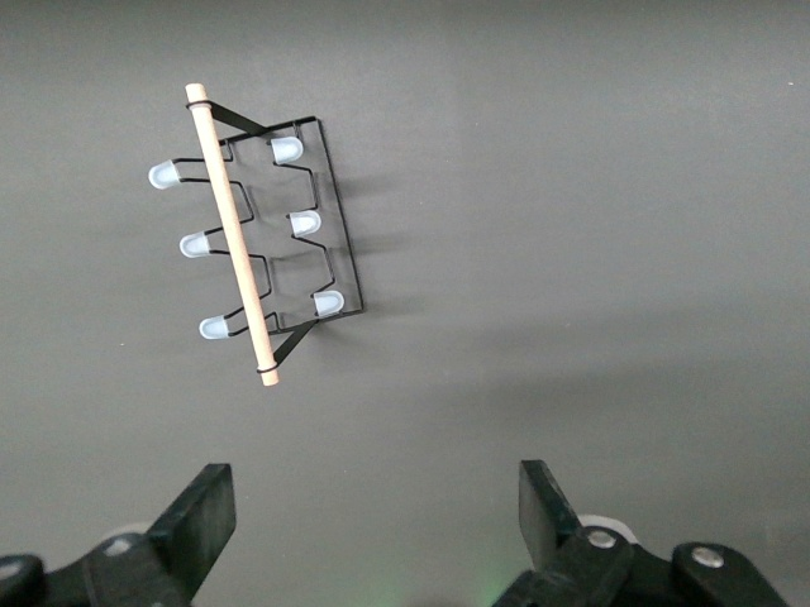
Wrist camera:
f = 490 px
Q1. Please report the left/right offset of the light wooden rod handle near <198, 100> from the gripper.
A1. 6.0 inches left

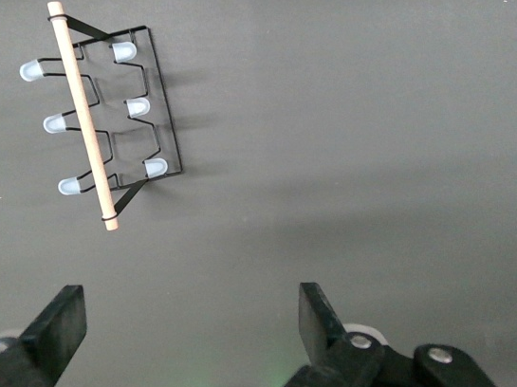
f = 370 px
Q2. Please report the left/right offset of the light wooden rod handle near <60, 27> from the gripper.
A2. 5.9 inches left

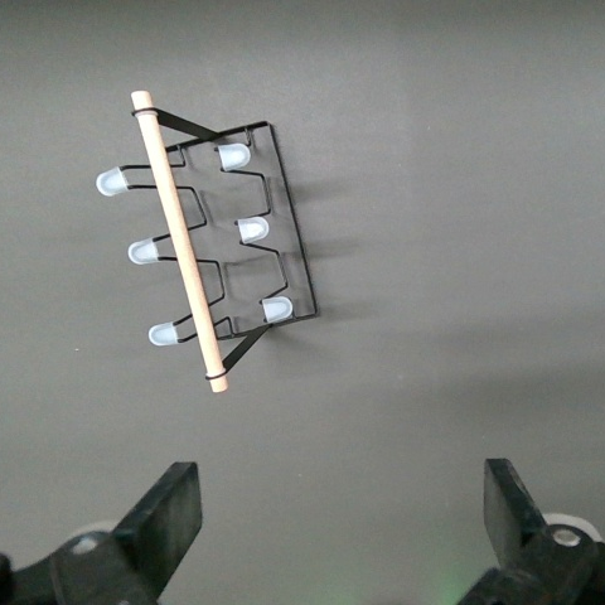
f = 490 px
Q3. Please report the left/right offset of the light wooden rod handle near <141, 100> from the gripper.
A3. 6.7 inches left

